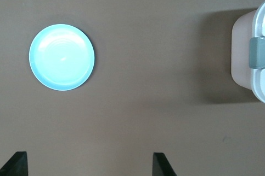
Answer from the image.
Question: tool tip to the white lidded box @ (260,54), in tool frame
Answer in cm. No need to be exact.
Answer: Right 33 cm, up 10 cm and forward 27 cm.

